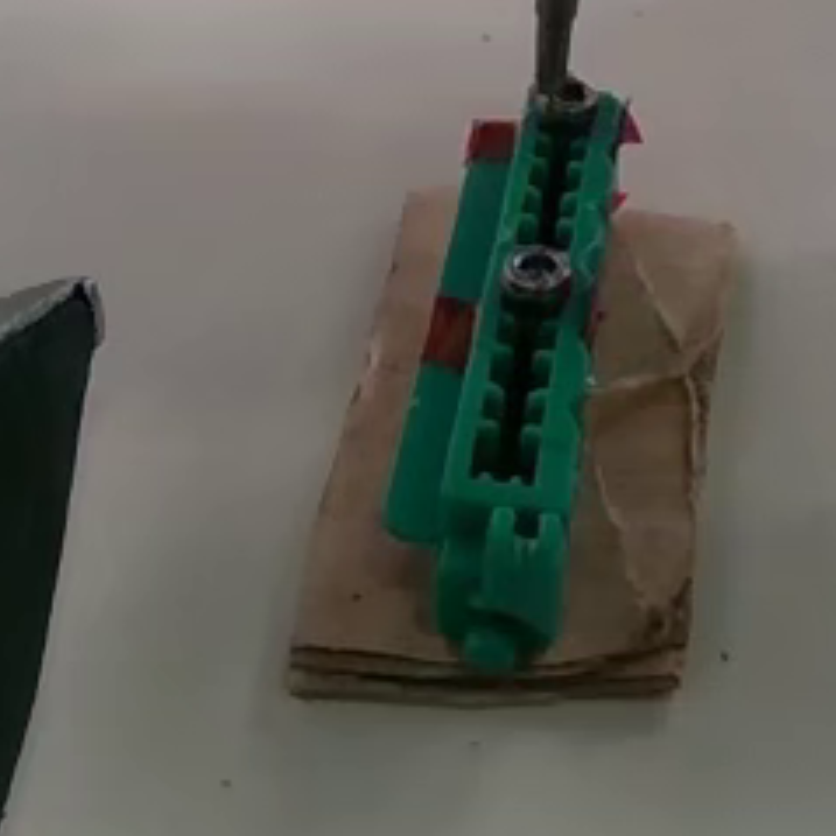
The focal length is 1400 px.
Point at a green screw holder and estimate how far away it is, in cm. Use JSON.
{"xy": [484, 470], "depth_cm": 9.4}
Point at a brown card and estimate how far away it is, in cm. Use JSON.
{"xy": [362, 641], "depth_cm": 9.5}
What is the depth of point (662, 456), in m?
0.106
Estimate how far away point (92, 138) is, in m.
0.141
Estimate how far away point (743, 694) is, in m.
0.095
